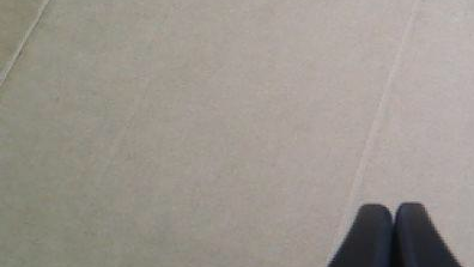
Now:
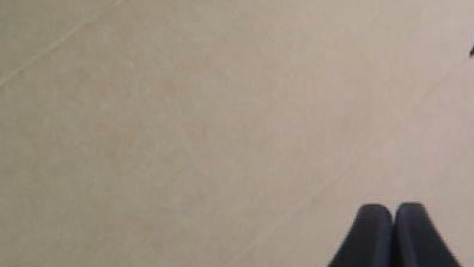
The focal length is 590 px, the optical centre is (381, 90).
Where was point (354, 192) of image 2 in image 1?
[332, 96]
